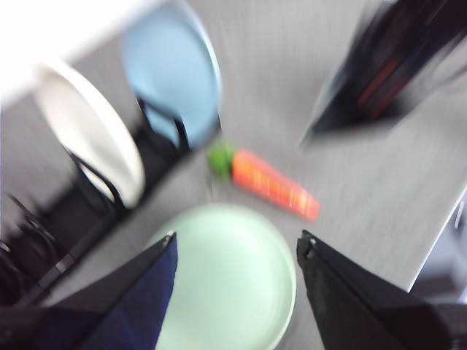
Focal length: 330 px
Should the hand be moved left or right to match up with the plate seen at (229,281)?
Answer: left
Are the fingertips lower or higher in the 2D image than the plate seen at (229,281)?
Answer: Higher
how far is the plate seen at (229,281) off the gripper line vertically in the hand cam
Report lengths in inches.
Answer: 8.2 down
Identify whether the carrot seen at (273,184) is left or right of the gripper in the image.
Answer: right
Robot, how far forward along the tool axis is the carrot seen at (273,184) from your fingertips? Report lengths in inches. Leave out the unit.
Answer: 13.2
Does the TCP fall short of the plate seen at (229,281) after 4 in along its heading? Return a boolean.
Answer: True
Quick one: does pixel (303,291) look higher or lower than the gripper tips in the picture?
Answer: Lower
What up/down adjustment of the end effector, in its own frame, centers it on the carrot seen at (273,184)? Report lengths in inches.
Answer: 4.3 down
